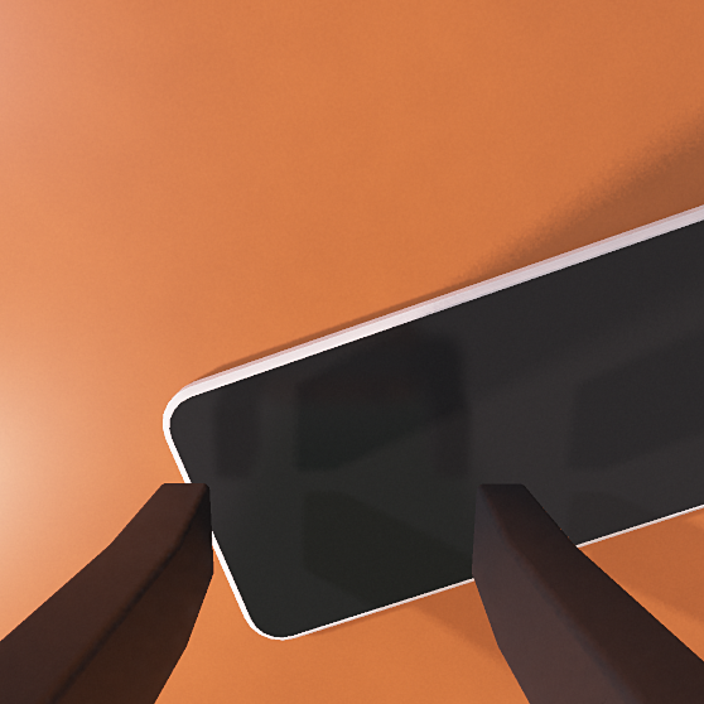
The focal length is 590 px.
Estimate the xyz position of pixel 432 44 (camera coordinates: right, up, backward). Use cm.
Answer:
(1.7, 6.6, -12.8)

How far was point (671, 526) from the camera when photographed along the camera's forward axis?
0.153 meters

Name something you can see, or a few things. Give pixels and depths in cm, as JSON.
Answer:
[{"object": "phone", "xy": [448, 413], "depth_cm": 13.7}]

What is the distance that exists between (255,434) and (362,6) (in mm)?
97

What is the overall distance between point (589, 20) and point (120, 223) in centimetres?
11.2

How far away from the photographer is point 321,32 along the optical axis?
4.99 inches

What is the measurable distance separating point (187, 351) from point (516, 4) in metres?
0.106

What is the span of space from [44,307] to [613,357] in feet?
0.433

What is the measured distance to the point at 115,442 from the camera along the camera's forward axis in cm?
14.5

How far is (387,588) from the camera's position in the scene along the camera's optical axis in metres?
0.146

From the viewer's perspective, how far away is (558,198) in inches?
5.31

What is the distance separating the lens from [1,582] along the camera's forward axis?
0.153 metres

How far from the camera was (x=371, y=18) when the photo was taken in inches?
4.98

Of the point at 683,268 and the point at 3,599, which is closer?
the point at 683,268

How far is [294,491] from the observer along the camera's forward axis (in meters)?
0.140

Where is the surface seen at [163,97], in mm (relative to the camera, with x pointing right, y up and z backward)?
(-41, 55, -129)

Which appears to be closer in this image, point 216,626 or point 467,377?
point 467,377
